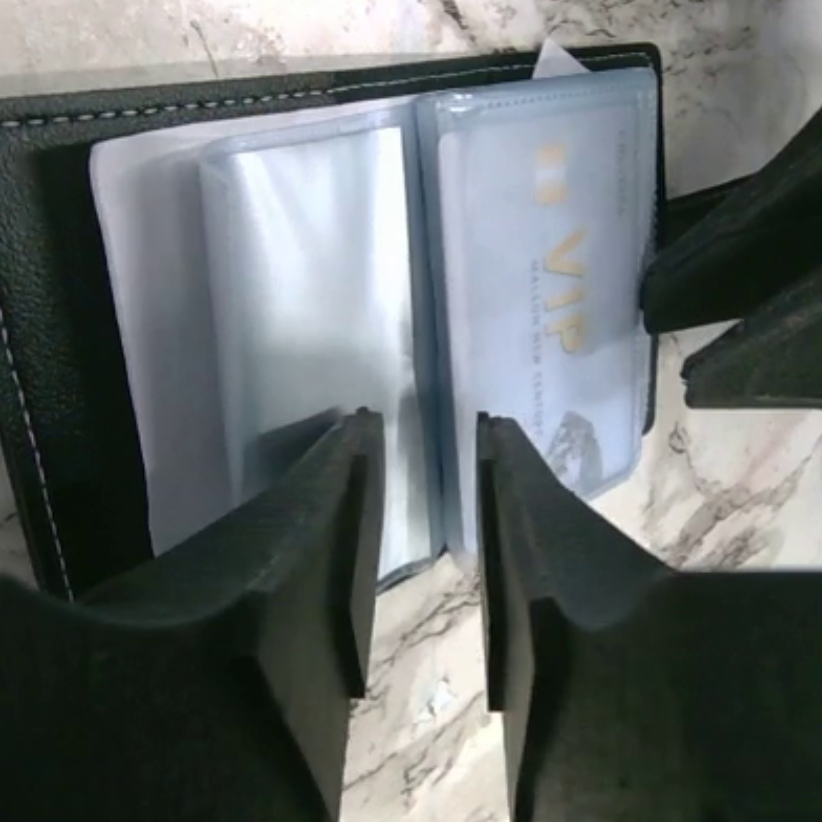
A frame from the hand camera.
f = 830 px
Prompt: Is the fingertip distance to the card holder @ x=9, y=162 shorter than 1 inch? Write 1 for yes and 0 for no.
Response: 0

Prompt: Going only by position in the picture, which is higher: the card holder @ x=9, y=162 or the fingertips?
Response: the card holder @ x=9, y=162

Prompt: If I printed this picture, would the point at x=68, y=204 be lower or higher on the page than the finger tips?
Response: higher

